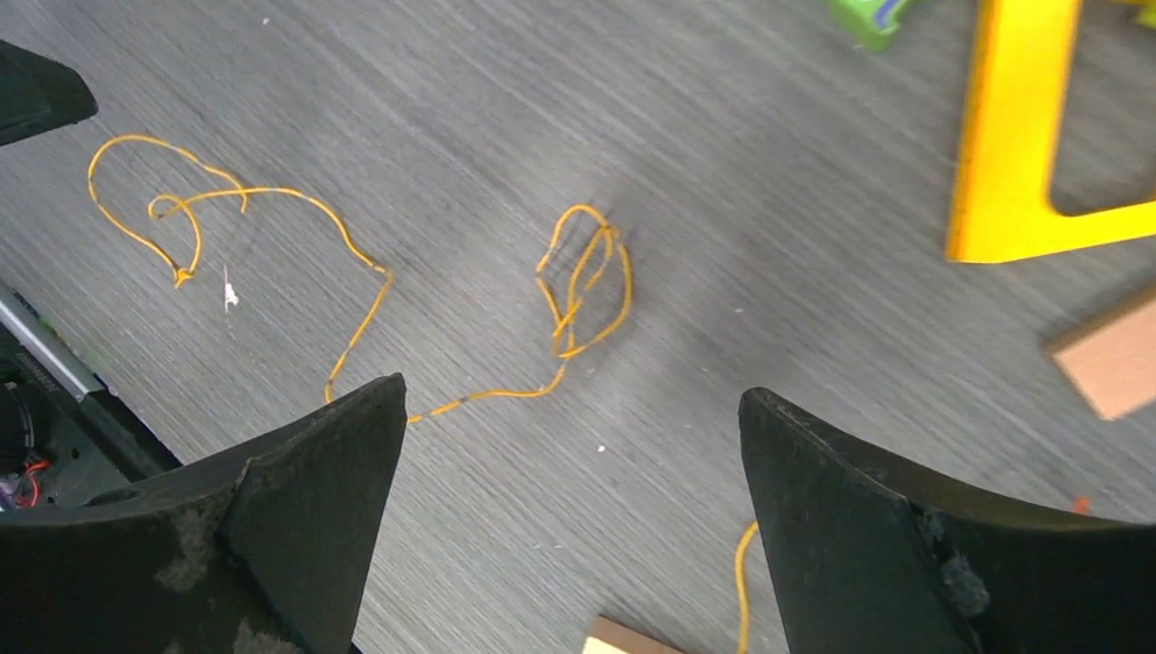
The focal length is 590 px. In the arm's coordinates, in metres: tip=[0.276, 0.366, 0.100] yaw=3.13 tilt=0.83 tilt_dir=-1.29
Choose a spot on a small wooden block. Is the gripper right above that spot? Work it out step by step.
Small wooden block: at (1106, 354)
Going straight down, the gripper lands at: (640, 351)
Error right in the image ≈ 0.145 m
Error up in the image ≈ 0.007 m
Image right, in the arm's axes = (cos(yaw), sin(yaw)) = (cos(3.13), sin(3.13)) = (-1.000, 0.012)
Image up, in the arm's axes = (-sin(yaw), cos(yaw)) = (-0.012, -1.000)
Move = error right · image right + error up · image up = 0.145 · (-1.000, 0.012) + 0.007 · (-0.012, -1.000) = (-0.145, -0.005) m
Target = tip + move = (0.276, 0.366) + (-0.145, -0.005) = (0.131, 0.361) m
Length of the move = √((-0.145)² + (-0.005)²) = 0.145 m
Lined up (within 0.02 m)? 0.145 ≥ 0.02, so no
